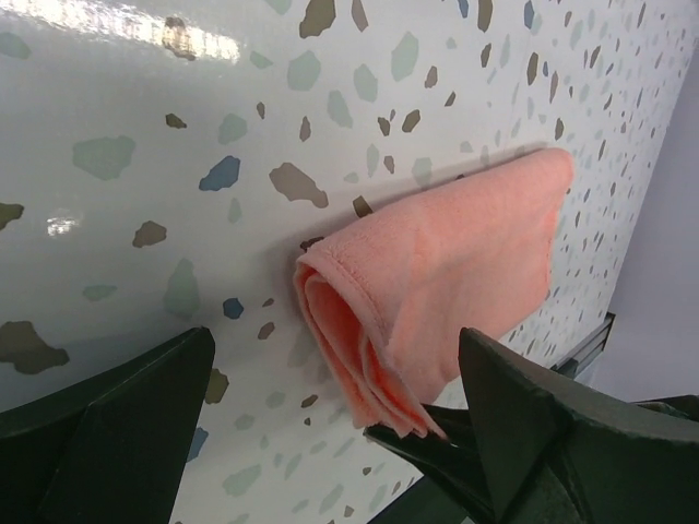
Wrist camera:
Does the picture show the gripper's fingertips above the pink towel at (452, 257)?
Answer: No
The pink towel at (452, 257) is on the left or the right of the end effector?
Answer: Right
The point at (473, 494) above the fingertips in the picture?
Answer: No
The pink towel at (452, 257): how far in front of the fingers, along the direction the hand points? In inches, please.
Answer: 2.6 in
